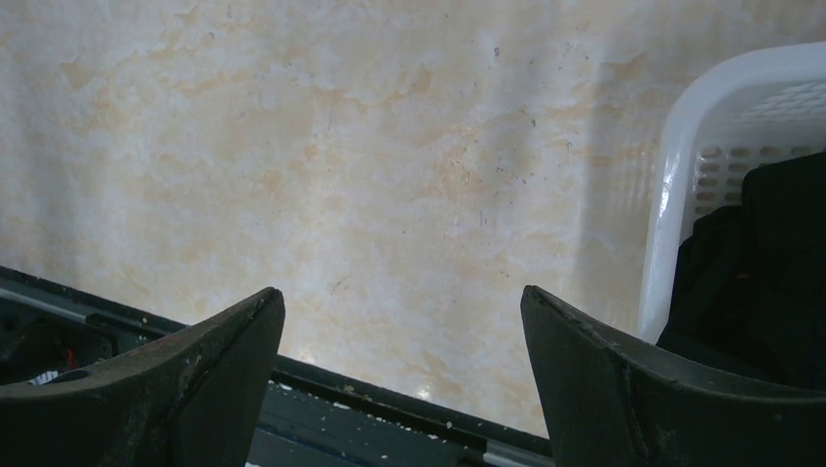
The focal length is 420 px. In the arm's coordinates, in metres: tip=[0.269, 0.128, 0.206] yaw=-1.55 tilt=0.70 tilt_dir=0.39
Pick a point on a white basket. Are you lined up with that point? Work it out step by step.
White basket: at (764, 94)
Going straight down, the gripper lands at: (477, 211)
Error right in the picture ≈ 0.142 m
Error up in the picture ≈ 0.076 m
Picture right, in the arm's axes = (cos(yaw), sin(yaw)) = (cos(-1.55), sin(-1.55)) = (0.021, -1.000)
Picture up, in the arm's axes = (-sin(yaw), cos(yaw)) = (1.000, 0.021)
Move = error right × picture right + error up × picture up = 0.142 × (0.021, -1.000) + 0.076 × (1.000, 0.021) = (0.079, -0.140) m
Target = tip + move = (0.269, 0.128) + (0.079, -0.140) = (0.348, -0.012) m
Distance to move = √(0.079² + (-0.140)²) = 0.161 m
Lined up (within 0.02 m)? 0.161 ≥ 0.02, so no
